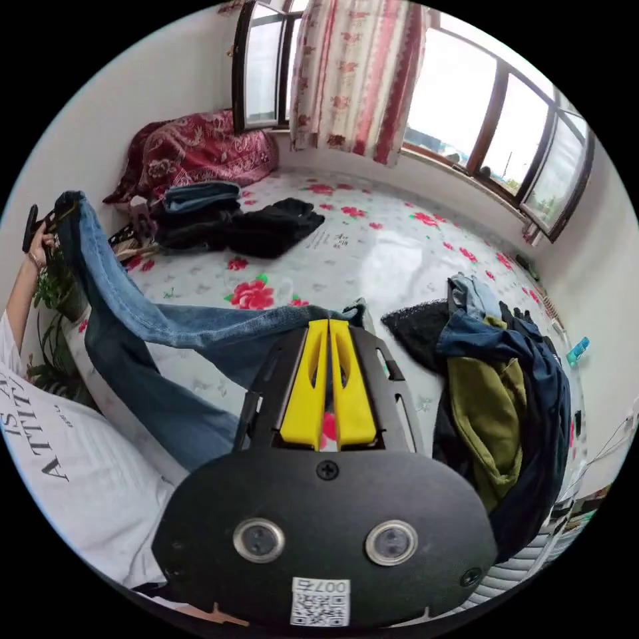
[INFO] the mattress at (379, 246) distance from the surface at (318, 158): 120.0 cm
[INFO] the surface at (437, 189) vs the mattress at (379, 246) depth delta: 36.6 cm
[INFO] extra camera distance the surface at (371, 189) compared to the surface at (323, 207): 25.5 cm
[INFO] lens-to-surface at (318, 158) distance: 122.4 cm
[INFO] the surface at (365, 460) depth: 4.6 cm
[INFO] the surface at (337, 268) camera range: 68.7 cm
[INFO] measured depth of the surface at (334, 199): 103.8 cm
